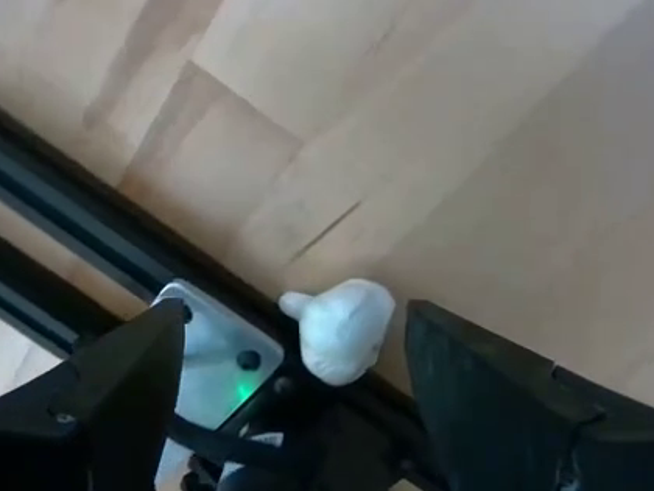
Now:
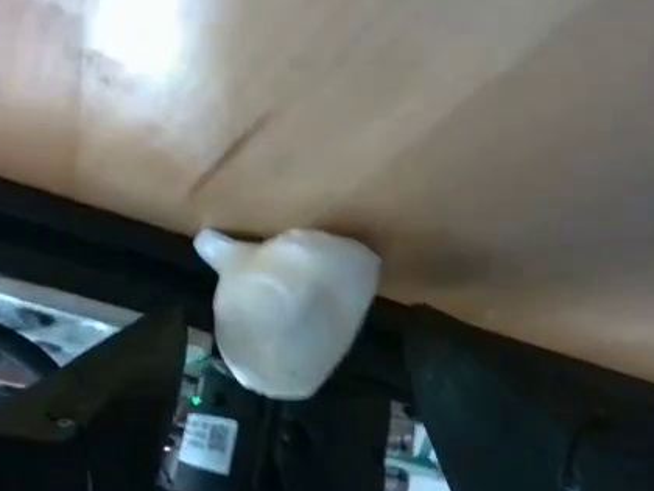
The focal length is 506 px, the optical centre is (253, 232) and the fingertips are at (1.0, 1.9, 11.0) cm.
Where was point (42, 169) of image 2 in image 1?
[214, 240]
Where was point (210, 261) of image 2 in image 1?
[290, 312]
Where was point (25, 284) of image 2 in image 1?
[190, 284]
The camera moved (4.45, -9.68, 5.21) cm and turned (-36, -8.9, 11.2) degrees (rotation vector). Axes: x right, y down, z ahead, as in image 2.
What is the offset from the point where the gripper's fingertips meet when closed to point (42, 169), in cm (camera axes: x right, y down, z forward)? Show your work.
Match in image 1: (214, 240)
Lens distortion: small
Without the rotation = (214, 240) rotated by (36, 8.9, -11.2) degrees = (261, -120)
Disparity in y = -120 - 169 = -289 px
Pixels from centre = -120 - 232 = -352 px
Depth = (focal length * move down - pixels from centre * move ahead) / disparity = (506 * (-9.68) - (-352) * 5.21) / (-289) = (-4898.08 - (-1833.92)) / (-289) = -3064.16 / (-289) = 10.6 cm
Right of the camera = (x - centre x) * depth / focal length = (42 - 253) * 10.6 / 506 = -4.4 cm
Down from the camera = (y - centre y) * depth / focal length = (169 - 232) * 10.6 / 506 = -1.3 cm
From the fingertips = (right, down, depth) - fingertips = (-4.4, -1.3, 10.6) - (1.0, 1.9, 11.0) = (-5.4, -3.2, -0.4) cm
Between the fingers? no
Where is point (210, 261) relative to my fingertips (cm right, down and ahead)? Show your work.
Match in image 1: (290, 312)
Lens distortion: small
Without the rotation = (290, 312) rotated by (36, 8.9, -11.2) degrees = (364, -47)
Disparity in y = -47 - 261 = -308 px
Pixels from centre = -47 - 232 = -279 px
Depth = (focal length * move down - pixels from centre * move ahead) / disparity = (506 * (-9.68) - (-279) * 5.21) / (-308) = (-4898.08 - (-1453.59)) / (-308) = -3444.49 / (-308) = 11.2 cm
Right of the camera = (x - centre x) * depth / focal length = (210 - 253) * 11.2 / 506 = -1.0 cm
Down from the camera = (y - centre y) * depth / focal length = (261 - 232) * 11.2 / 506 = 0.6 cm
From the fingertips = (right, down, depth) - fingertips = (-1.0, 0.6, 11.2) - (1.0, 1.9, 11.0) = (-2.0, -1.3, 0.2) cm
Between the fingers? maybe
